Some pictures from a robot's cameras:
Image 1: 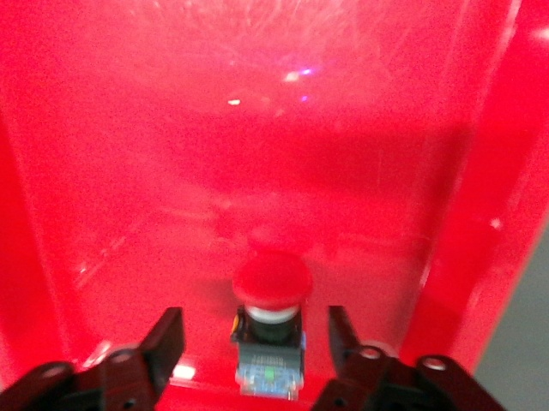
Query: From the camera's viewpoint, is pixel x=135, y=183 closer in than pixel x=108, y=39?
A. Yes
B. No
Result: B. No
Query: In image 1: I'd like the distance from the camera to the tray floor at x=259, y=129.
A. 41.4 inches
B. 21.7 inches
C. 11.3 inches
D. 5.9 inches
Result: D. 5.9 inches
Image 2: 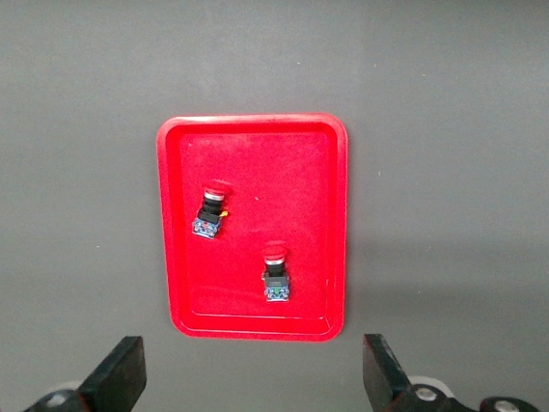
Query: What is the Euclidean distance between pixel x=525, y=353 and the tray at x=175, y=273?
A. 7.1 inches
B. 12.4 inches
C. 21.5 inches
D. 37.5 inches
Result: C. 21.5 inches
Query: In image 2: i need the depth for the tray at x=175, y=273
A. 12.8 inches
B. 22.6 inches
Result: B. 22.6 inches
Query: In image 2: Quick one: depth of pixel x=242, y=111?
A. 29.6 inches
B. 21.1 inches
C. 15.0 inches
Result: B. 21.1 inches
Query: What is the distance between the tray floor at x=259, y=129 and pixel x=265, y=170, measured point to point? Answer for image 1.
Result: 0.8 inches
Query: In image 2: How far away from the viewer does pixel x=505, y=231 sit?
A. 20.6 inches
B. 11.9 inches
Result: A. 20.6 inches
